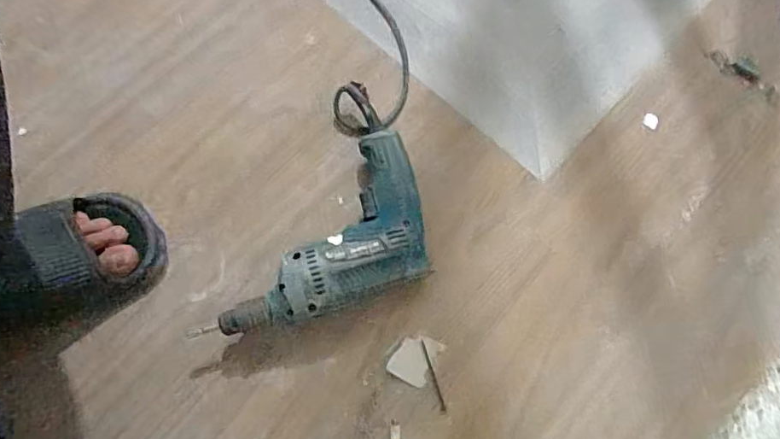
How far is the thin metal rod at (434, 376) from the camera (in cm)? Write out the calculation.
Endpoints: (422, 338), (444, 414)
Real size ≈ 8.1 cm
Size in pixels = √((444 - 422)² + (414 - 338)²) = 79 px
Focal length ≈ 530 px
Depth = focal length × real size / size in pixels = 530 × 8.1 / 79 = 54.3 cm
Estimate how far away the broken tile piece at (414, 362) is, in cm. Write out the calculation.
Endpoints: (432, 338), (408, 386)
Real size ≈ 5.5 cm
Size in pixels = √((432 - 408)² + (386 - 338)²) = 54 px
Depth = focal length × real size / size in pixels = 530 × 5.5 / 54 = 54.0 cm
